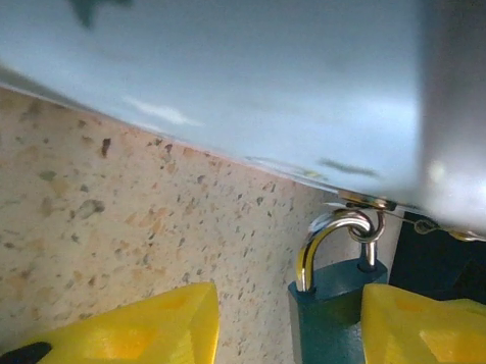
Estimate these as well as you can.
tool tip to the silver shackle at pixel x=355, y=219: 25mm.
offset from gripper axis to the padlock at pixel x=326, y=295: 8mm right, 5mm up.
